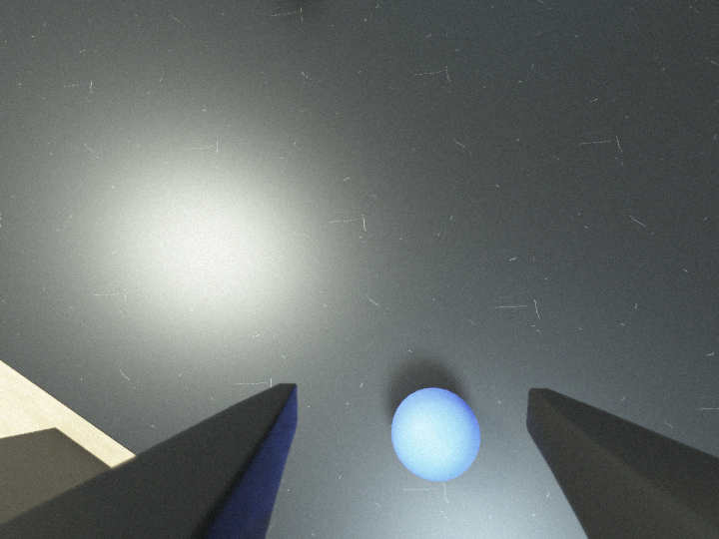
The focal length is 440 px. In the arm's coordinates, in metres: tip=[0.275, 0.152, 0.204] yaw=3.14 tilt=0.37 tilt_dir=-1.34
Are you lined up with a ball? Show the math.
Ball: at (435, 434)
Spot straight below the gripper: (411, 370)
Offset right in the picture ≈ 0.017 m
Offset up in the picture ≈ -0.042 m
Picture right, in the arm's axes = (cos(yaw), sin(yaw)) = (cos(3.14), sin(3.14)) = (-1.000, 0.002)
Picture up, in the arm's axes = (-sin(yaw), cos(yaw)) = (-0.002, -1.000)
Move = offset right × picture right + offset up × picture up = 0.017 × (-1.000, 0.002) + (-0.042) × (-0.002, -1.000) = (-0.017, 0.042) m
Goal = tip + move = (0.275, 0.152) + (-0.017, 0.042) = (0.258, 0.194) m
Length of the move = √((-0.017)² + 0.042²) = 0.045 m
Lined up (within 0.02 m)? 0.045 ≥ 0.02, so no
